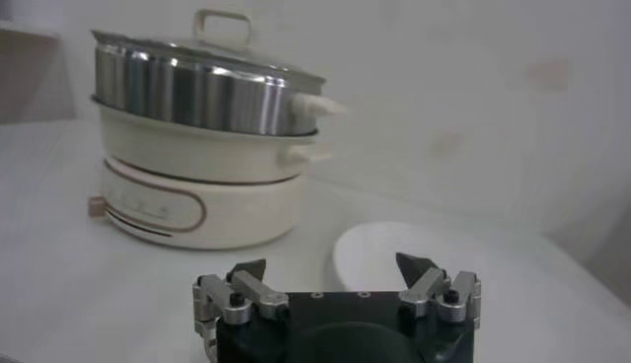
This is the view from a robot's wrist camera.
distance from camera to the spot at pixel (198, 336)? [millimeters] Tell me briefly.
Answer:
The depth of the spot at pixel (198, 336) is 273 millimeters.
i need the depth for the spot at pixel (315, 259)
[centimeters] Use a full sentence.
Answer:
Relative to the camera, the spot at pixel (315, 259) sits at a depth of 42.9 centimeters.
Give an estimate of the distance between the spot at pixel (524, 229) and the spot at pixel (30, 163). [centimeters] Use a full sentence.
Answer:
The Euclidean distance from the spot at pixel (524, 229) to the spot at pixel (30, 163) measures 97.2 centimeters.
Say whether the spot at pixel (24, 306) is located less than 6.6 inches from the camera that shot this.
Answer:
no
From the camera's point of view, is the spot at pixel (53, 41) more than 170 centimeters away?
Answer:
no
